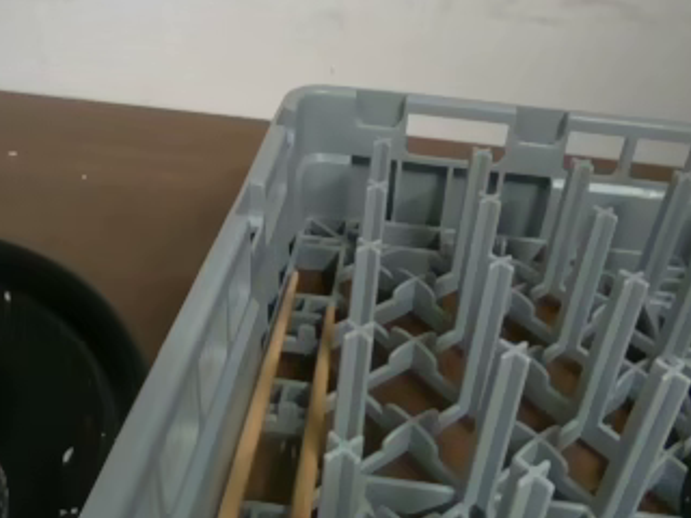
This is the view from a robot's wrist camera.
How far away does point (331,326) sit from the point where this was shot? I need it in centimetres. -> 36.1
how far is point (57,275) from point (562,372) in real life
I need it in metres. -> 0.268
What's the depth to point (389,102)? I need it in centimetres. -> 41.6
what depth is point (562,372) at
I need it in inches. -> 14.0
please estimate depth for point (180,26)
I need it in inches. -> 23.2
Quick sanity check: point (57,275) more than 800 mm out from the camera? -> No.
